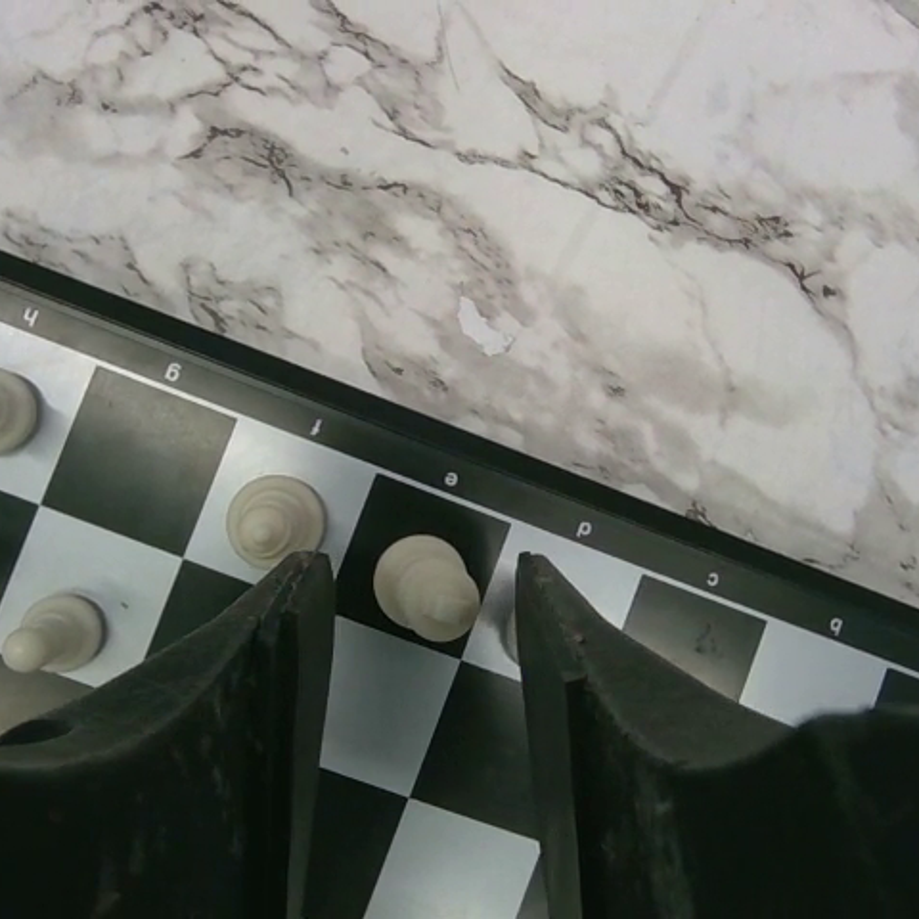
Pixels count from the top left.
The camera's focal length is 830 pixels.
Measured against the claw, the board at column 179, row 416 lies left.
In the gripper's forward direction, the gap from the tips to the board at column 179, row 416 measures 0.04m.
